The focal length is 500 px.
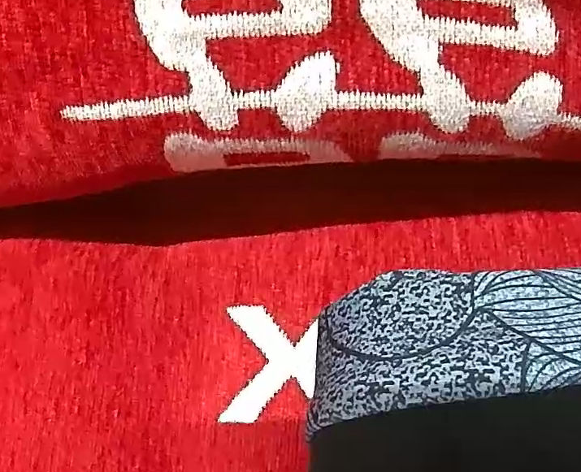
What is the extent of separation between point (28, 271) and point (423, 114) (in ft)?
0.63

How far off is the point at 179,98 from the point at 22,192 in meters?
0.09

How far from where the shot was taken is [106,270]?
0.23 m

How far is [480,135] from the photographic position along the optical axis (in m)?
0.16

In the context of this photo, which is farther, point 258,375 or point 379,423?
point 258,375

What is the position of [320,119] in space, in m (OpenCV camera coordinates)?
(0.010, -0.039, 0.164)

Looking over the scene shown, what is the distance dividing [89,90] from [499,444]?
0.545 feet

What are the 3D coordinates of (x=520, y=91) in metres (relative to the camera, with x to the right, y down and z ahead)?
(0.076, -0.052, 0.153)

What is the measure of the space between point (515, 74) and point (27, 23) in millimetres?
165

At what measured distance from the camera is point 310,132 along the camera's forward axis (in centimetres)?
16.8

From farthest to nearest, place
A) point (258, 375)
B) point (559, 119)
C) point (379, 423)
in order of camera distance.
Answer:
point (258, 375) → point (559, 119) → point (379, 423)

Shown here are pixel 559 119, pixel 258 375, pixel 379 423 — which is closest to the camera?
pixel 379 423

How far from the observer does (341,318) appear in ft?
0.51

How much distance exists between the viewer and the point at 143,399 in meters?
0.20

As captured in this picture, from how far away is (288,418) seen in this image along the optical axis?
18.4cm

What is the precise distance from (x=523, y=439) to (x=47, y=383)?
7.52 inches

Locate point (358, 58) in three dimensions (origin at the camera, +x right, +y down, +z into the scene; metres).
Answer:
(0.021, -0.058, 0.154)

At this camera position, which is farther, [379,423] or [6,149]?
[6,149]

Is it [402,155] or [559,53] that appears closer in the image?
[559,53]

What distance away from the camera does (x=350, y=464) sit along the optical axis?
0.395ft

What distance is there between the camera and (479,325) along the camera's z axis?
0.431 ft

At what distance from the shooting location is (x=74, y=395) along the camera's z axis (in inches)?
7.79

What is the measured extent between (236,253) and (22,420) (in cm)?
12.4
